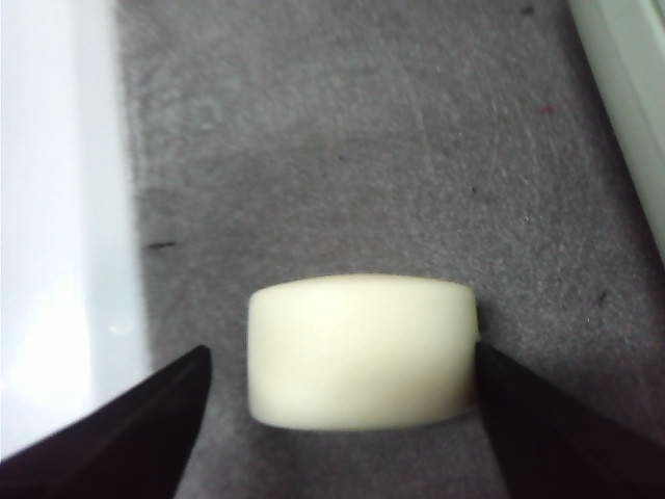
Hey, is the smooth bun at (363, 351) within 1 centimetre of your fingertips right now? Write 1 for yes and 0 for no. 0
